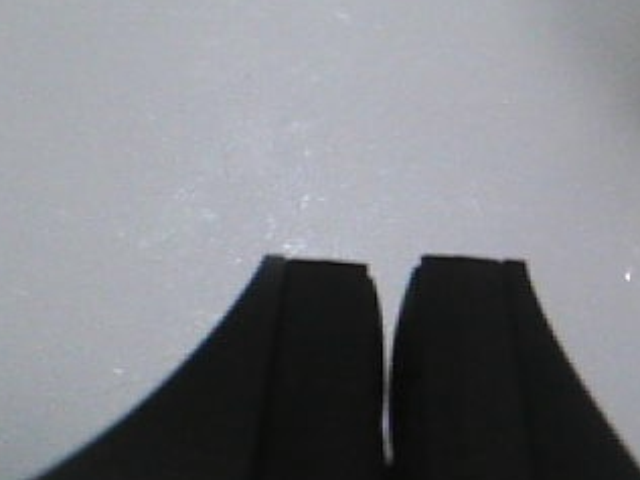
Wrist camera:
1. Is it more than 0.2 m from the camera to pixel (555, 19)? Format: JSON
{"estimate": true}
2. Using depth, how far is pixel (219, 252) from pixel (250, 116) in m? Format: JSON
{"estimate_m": 0.071}
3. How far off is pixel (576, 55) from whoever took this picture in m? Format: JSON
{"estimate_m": 0.454}
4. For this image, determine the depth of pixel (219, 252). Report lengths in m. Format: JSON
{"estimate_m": 0.396}
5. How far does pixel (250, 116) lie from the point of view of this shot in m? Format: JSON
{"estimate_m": 0.436}
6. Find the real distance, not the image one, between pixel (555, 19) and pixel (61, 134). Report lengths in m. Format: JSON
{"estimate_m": 0.236}
